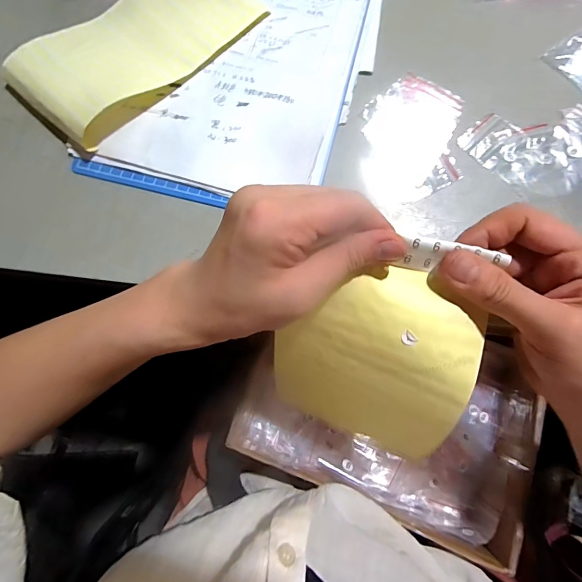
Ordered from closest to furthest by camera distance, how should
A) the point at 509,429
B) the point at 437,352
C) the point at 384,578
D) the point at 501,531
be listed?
the point at 437,352
the point at 384,578
the point at 501,531
the point at 509,429

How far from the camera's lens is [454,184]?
0.29 metres

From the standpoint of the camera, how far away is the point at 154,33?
1.023 ft

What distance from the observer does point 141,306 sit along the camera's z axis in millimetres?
225

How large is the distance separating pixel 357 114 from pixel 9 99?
317 mm

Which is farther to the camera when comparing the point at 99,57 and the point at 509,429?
the point at 509,429

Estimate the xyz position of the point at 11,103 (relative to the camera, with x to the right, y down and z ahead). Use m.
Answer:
(-0.253, -0.173, 0.316)

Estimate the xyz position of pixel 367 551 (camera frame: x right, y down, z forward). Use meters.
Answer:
(0.050, 0.163, 0.263)

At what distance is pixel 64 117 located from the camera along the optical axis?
0.935 ft

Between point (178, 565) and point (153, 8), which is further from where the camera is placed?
point (153, 8)

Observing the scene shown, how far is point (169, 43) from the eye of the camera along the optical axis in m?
0.31

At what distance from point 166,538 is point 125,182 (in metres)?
0.26

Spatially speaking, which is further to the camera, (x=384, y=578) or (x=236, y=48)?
(x=236, y=48)

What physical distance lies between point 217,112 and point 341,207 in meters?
0.19

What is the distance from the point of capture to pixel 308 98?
30.2 centimetres

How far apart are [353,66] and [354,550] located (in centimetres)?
37.3

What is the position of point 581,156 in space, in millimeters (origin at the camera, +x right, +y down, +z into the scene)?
(246, -115, 288)

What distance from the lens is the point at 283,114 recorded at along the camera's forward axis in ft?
0.99

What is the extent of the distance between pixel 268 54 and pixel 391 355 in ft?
0.93

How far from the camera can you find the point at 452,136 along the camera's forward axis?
0.29 m

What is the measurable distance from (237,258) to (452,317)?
0.419 ft

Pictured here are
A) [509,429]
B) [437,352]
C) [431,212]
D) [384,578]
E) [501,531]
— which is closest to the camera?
[437,352]

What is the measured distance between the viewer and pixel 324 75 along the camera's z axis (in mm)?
304
